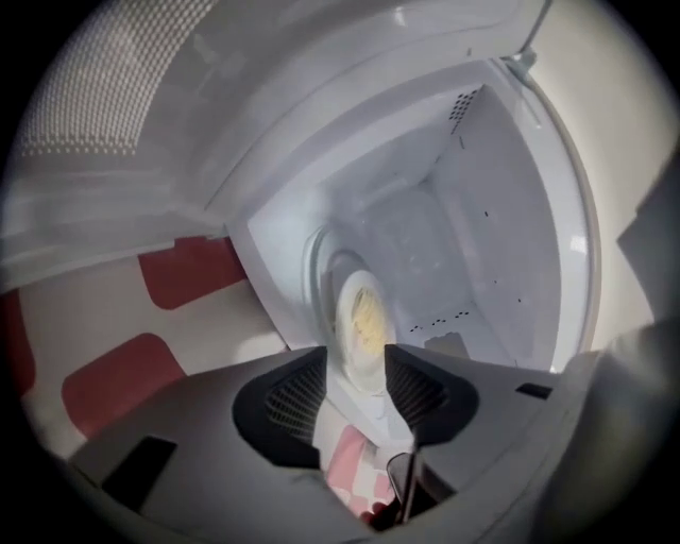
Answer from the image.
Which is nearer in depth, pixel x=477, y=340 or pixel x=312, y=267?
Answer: Pixel x=312, y=267 is closest.
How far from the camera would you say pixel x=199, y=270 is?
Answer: Close to 9.7 cm.
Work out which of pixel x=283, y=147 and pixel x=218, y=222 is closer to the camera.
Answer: Should be pixel x=283, y=147.
